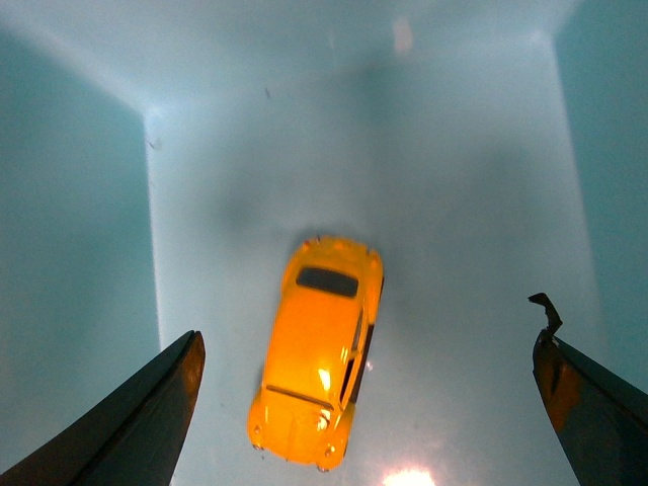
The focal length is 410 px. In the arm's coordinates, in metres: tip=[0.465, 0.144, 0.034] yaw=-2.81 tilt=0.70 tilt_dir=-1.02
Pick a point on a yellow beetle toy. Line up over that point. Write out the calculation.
Yellow beetle toy: at (316, 354)
Going straight down, the gripper lands at: (371, 326)
Offset right in the image ~ -0.021 m
Offset up in the image ~ -0.011 m
Image right, in the arm's axes = (cos(yaw), sin(yaw)) = (cos(-2.81), sin(-2.81)) = (-0.946, -0.326)
Image up, in the arm's axes = (-sin(yaw), cos(yaw)) = (0.326, -0.946)
Move = offset right * image right + offset up * image up = -0.021 * (-0.946, -0.326) + (-0.011) * (0.326, -0.946) = (0.016, 0.017) m
Goal = tip + move = (0.465, 0.144) + (0.016, 0.017) = (0.481, 0.161) m
Distance to move = sqrt(0.016**2 + 0.017**2) = 0.023 m
Lined up before moving (within 0.02 m)? 0.023 >= 0.02, so no
